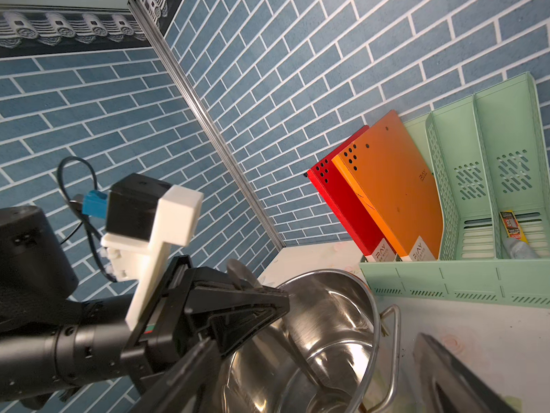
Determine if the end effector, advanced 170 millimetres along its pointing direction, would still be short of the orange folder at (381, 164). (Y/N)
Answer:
Y.
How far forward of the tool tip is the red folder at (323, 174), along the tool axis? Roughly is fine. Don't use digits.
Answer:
Three hundred sixty-five millimetres.
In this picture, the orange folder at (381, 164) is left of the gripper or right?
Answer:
Right.
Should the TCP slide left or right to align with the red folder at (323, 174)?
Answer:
Right.
